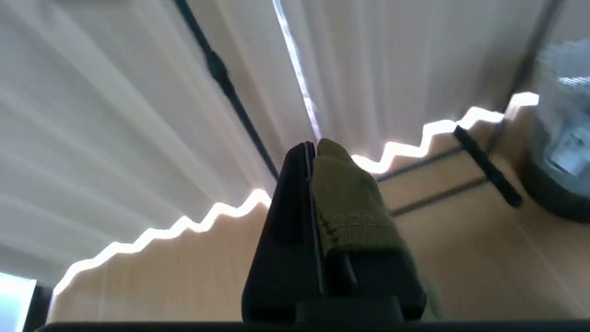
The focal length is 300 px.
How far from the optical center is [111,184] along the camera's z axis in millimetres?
1061

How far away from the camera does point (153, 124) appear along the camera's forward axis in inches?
34.86

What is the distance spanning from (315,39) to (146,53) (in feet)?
1.390

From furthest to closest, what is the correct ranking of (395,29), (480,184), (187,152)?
1. (480,184)
2. (187,152)
3. (395,29)

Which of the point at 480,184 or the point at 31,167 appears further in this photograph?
the point at 480,184

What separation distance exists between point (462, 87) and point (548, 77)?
1.000 feet

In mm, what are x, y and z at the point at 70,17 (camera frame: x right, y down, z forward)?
(-437, -292, 605)

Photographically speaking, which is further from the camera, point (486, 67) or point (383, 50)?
point (486, 67)

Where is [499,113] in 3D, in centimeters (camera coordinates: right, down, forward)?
(87.9, -21.0, 126.6)

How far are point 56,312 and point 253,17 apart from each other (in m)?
1.573

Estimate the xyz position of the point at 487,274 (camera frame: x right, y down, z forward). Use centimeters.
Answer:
(65.1, 36.6, 99.1)

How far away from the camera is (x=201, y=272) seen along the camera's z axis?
1.291m

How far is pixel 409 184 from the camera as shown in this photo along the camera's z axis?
123.8 cm

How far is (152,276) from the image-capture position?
1.346 metres

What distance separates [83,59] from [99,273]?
1.141m

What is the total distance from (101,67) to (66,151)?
1.135 ft

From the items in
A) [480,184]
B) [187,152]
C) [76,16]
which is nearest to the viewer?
[76,16]

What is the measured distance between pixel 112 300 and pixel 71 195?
571 mm

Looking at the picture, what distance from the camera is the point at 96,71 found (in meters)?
0.726

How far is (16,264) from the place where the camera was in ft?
4.229

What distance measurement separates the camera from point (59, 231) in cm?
121.2

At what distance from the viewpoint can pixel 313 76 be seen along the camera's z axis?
0.864 m

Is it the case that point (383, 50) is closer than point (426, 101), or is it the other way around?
point (383, 50)
